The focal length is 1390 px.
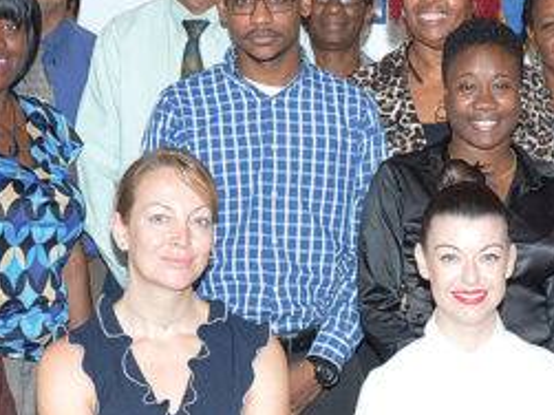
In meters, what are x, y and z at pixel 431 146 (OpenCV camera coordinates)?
(0.35, -0.14, 3.17)

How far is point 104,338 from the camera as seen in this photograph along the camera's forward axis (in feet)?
8.79

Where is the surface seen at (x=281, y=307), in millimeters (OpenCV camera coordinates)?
(11, 224, 3091)

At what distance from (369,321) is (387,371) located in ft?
1.08

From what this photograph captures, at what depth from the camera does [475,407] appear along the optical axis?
2699 mm

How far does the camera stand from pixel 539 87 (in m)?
3.33

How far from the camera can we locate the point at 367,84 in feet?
11.4

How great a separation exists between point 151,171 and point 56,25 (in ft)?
5.16

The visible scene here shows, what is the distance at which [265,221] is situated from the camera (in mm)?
3121

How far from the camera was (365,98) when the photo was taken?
3.28 m

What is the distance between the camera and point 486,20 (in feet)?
10.4

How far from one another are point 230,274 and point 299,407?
33cm

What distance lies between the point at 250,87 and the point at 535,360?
37.1 inches

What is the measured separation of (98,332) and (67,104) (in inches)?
55.5

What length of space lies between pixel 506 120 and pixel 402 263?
0.39 metres

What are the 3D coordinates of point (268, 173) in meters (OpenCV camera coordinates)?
(-0.02, -0.08, 3.13)

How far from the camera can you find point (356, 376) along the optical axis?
3154 mm

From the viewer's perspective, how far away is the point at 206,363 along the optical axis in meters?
2.69
